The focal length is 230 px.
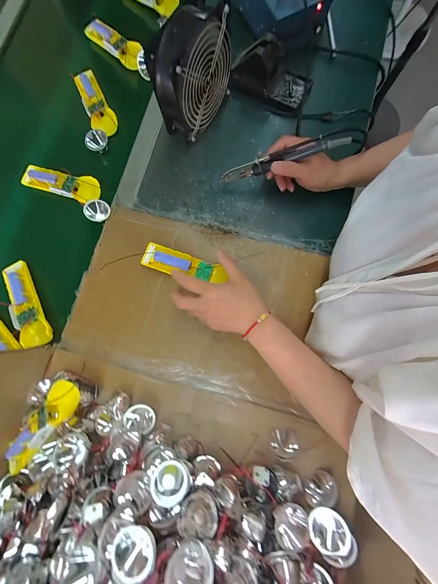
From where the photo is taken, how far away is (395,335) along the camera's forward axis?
0.659 ft

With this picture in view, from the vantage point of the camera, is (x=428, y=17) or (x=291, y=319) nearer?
(x=291, y=319)

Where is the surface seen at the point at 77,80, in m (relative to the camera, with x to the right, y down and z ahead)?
(-0.256, -0.383, 0.424)

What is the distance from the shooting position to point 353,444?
0.22 m

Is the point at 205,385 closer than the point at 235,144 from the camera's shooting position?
Yes

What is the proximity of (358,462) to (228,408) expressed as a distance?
0.19m

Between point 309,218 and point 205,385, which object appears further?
point 309,218

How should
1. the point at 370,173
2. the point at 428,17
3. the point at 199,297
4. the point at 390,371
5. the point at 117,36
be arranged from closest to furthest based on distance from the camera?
the point at 390,371, the point at 199,297, the point at 370,173, the point at 117,36, the point at 428,17

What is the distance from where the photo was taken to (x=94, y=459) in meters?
0.34

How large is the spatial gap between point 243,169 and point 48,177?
1.138ft

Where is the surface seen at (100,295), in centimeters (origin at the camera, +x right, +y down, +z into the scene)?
(-20.5, 0.6, 40.5)

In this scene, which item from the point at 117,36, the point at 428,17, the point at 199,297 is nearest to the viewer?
the point at 199,297

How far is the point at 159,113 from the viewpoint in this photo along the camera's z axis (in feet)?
1.25

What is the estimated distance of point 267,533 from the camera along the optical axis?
0.29 metres

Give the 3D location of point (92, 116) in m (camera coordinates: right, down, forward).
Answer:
(-0.235, -0.327, 0.436)

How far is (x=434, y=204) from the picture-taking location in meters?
0.20

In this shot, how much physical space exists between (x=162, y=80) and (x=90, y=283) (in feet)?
1.12

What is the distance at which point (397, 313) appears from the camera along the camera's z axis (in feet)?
0.66

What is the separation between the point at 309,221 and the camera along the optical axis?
41.5 centimetres

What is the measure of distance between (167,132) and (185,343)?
0.39 meters

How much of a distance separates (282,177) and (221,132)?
0.17m

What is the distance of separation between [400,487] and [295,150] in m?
0.40

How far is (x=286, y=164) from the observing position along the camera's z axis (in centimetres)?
36.6
